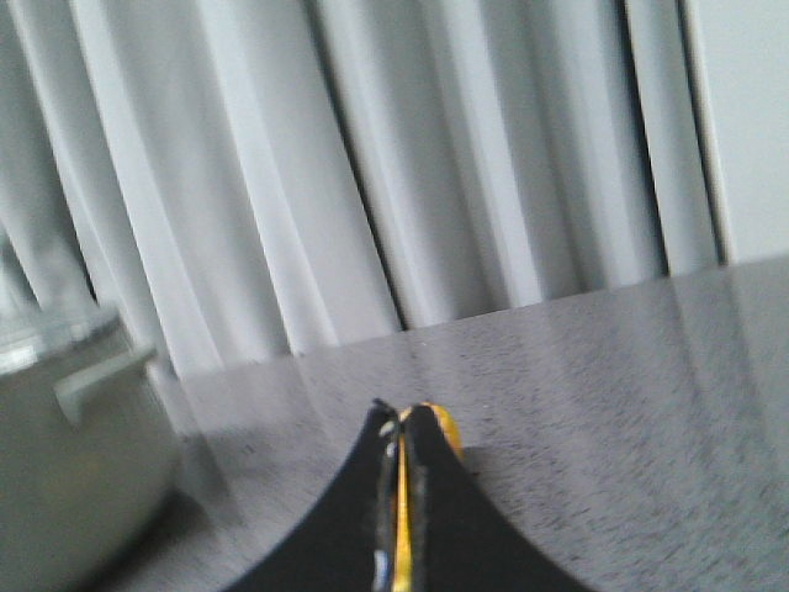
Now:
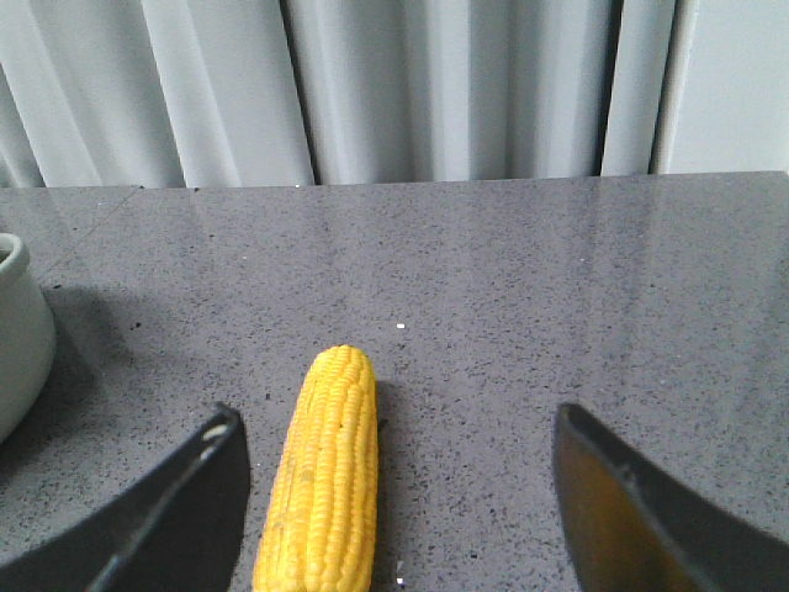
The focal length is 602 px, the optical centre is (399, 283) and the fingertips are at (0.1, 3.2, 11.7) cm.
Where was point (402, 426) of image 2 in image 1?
[493, 474]
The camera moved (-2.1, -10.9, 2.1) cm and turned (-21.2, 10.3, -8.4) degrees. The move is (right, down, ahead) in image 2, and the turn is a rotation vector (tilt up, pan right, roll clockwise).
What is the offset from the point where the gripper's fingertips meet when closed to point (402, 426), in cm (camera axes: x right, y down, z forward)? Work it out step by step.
In image 1: (493, 474)
Lens distortion: small
Without the rotation = (493, 474) rotated by (21.2, -10.3, 8.4) degrees = (370, 248)
Shift in y = 248 - 426 = -178 px
Pixels from centre = 248 - 283 = -35 px
Depth = (focal length · move down - pixels from centre · move ahead) / shift = (602 · (-10.9) - (-35) · 2.1) / (-178) = (-6561.8 - (-73.5)) / (-178) = -6488.3 / (-178) = 36.5 cm
Right of the camera = (x - centre x) · depth / focal length = (402 - 399) · 36.5 / 602 = 0.2 cm
Down from the camera = (y - centre y) · depth / focal length = (426 - 283) · 36.5 / 602 = 8.7 cm
From the fingertips = (right, down, depth) - fingertips = (0.2, 8.7, 36.5) - (0.1, 3.2, 11.7) = (0.1, 5.5, 24.8) cm
Between the fingers? no
